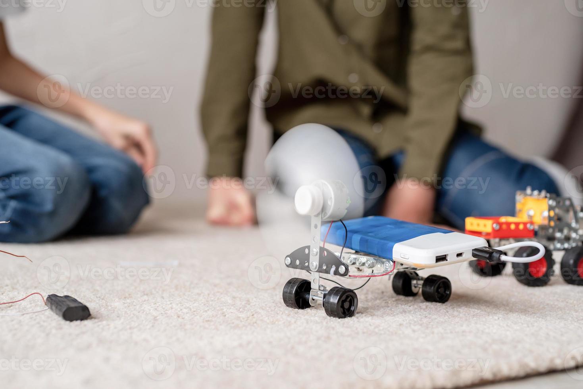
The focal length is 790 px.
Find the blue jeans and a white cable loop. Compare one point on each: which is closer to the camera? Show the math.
Blue jeans: pixel (464, 177), depth: about 108.2 cm
White cable loop: pixel (522, 258), depth: about 63.0 cm
Compare the depths: 63.0 < 108.2
Closer: white cable loop
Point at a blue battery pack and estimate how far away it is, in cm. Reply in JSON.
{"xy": [376, 233], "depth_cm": 64.2}
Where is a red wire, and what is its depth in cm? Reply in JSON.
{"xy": [375, 274], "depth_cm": 63.7}
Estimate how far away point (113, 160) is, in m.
1.087
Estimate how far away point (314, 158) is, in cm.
67.7
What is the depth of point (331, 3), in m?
1.153
